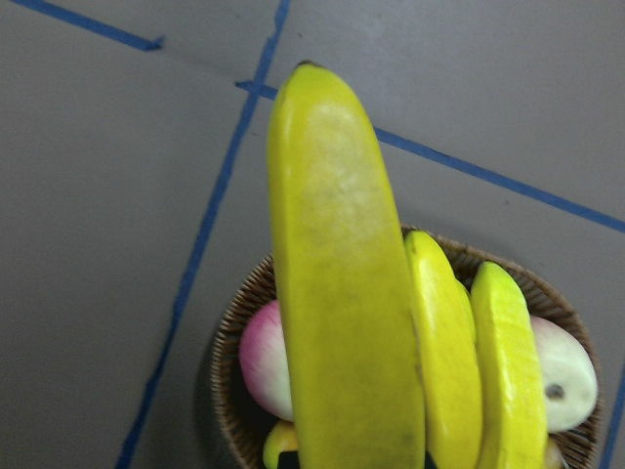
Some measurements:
The point at <227, 43> lies at roughly 38.2 centimeters from the camera.
The point at <179, 378> is at a depth of 36.4 centimeters.
The distance from the camera to the point at <546, 53> exceeds that to the point at <153, 321> by 5.6 centimeters.
The estimated depth of the point at <26, 416> from the camera is 34.8 centimeters.
Relative to the camera, the point at <475, 408> sits at a depth of 28.4 centimeters.
